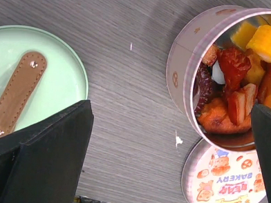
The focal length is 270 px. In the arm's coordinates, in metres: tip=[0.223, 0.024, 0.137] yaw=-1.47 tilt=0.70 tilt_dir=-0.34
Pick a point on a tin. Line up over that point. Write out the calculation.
Tin: pixel (185, 58)
Spot straight below the gripper: (129, 62)
Gap right in the image ≈ 0.040 m
Gap up in the image ≈ 0.010 m
Image right, in the arm's axes = (cos(yaw), sin(yaw)) = (cos(-1.47), sin(-1.47)) = (0.101, -0.995)
Image up, in the arm's axes = (-sin(yaw), cos(yaw)) = (0.995, 0.101)
Move = gap right × image right + gap up × image up = 0.040 × (0.101, -0.995) + 0.010 × (0.995, 0.101) = (0.014, -0.039) m
Goal = tip + move = (0.223, 0.024) + (0.014, -0.039) = (0.237, -0.015) m
Length of the move = √(0.014² + (-0.039)²) = 0.041 m
Lined up to begin with (within 0.02 m)? 0.041 ≥ 0.02, so no
